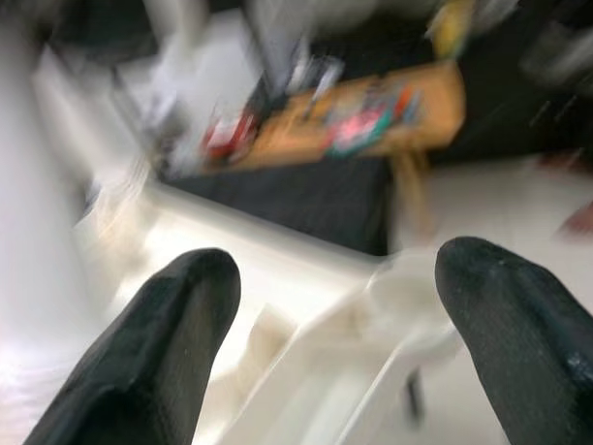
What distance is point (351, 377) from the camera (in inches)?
8.49

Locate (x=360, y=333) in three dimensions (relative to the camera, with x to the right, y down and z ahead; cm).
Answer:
(3.7, 6.3, 22.1)

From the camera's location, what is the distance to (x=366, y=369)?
0.21 m

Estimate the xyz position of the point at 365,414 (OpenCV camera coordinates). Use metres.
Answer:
(0.035, 0.097, 0.195)

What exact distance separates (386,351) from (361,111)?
0.86m

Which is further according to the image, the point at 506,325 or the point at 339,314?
the point at 339,314

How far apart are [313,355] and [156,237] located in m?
0.21

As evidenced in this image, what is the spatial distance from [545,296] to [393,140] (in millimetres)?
884

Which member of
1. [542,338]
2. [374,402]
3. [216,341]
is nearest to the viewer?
[542,338]

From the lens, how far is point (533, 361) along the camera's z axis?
0.06 metres

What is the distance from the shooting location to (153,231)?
14.93 inches

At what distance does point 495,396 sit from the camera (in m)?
0.07

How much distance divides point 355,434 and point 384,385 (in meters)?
0.03

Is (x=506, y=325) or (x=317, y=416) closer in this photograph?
(x=506, y=325)

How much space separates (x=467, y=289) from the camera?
0.281 feet

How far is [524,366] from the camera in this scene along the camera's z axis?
6.6 cm

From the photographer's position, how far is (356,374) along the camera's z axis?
21.5 centimetres

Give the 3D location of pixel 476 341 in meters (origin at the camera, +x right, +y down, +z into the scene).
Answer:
(0.038, 0.025, 0.082)

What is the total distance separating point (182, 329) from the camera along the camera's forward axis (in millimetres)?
70

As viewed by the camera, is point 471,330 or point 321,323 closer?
point 471,330

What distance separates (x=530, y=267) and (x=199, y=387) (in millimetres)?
69

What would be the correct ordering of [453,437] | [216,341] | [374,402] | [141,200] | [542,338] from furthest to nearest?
[453,437], [141,200], [374,402], [216,341], [542,338]

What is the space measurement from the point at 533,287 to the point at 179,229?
0.33 metres
